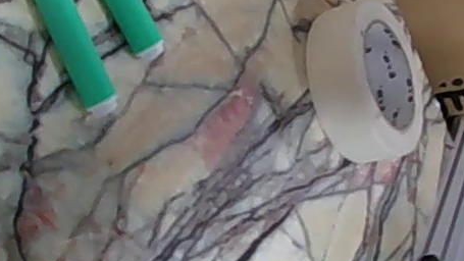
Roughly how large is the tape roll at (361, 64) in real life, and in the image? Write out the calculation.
Physical span: about 11.2 cm
Opposite edges: (345, 4), (384, 159)
Span in pixels = sqrt((384 - 345)^2 + (159 - 4)^2) = 160 px
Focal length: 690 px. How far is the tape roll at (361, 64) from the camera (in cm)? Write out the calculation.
Distance = focal length * physical span / span in pixels = 690 * 11.2 / 160 = 48.3 cm
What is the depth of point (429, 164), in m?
0.62
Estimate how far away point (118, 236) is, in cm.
28.8
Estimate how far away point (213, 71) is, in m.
0.37
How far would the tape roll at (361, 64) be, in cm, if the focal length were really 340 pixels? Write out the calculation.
Distance = focal length * physical span / span in pixels = 340 * 11.2 / 160 = 23.8 cm
